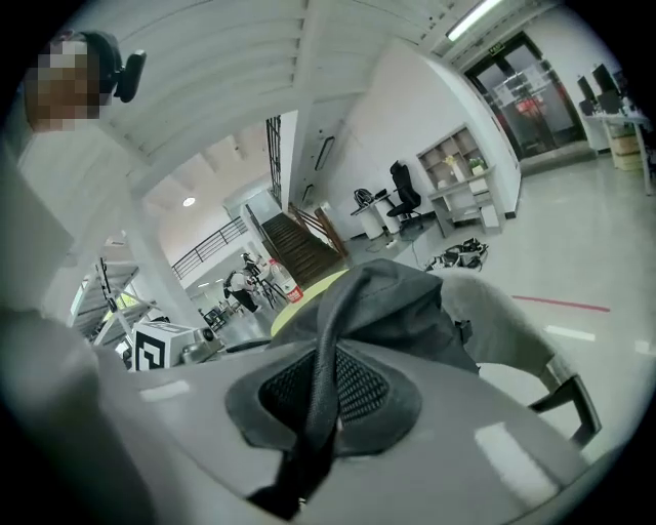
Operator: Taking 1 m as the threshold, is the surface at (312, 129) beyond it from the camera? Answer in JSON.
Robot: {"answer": true}
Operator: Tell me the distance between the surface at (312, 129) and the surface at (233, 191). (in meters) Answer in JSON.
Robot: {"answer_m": 5.70}
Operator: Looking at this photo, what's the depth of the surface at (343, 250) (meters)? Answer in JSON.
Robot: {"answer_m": 3.57}
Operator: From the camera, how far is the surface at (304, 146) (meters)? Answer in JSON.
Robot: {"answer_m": 2.85}
